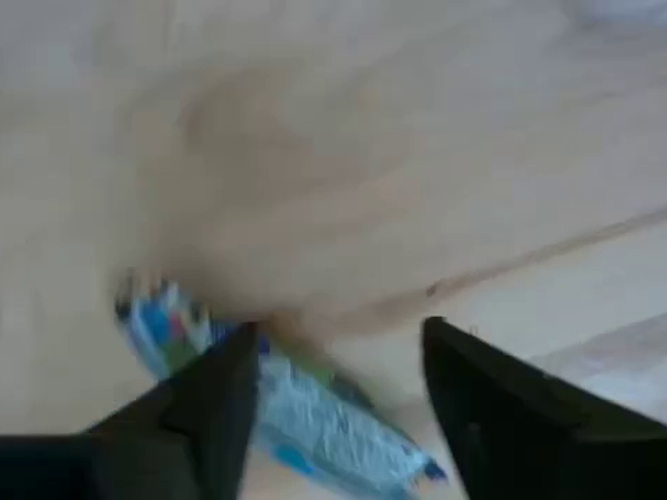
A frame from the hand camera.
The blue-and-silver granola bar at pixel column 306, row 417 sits 15.5 cm from the camera.
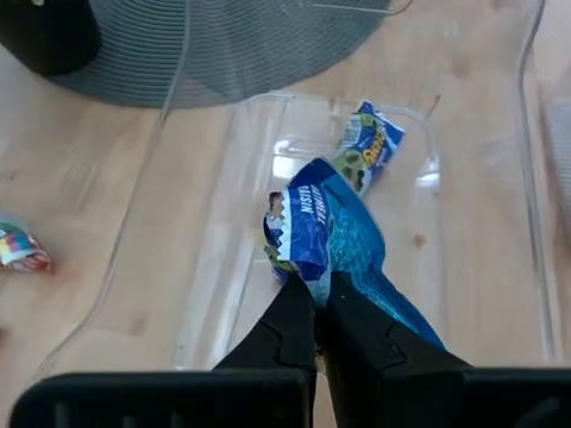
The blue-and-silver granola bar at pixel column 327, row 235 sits 10.2 cm from the camera.
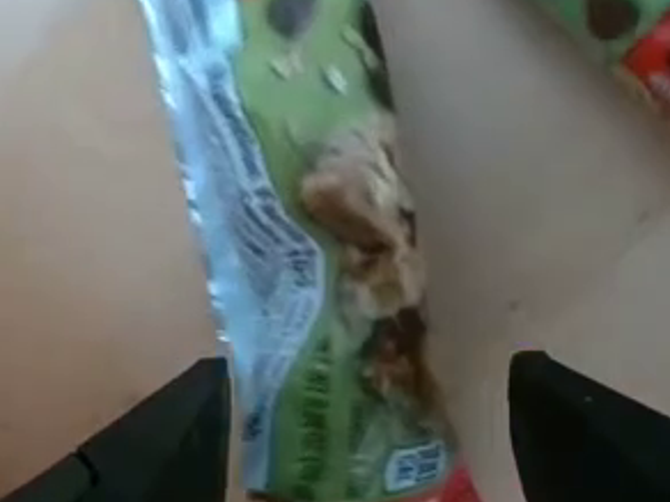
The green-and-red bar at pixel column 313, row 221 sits 10.4 cm from the camera.
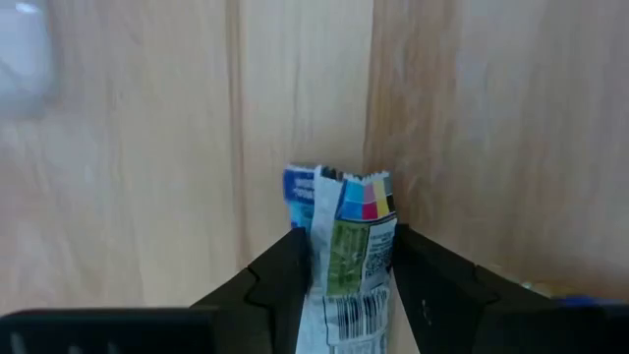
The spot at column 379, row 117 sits 10.4 cm from the camera.
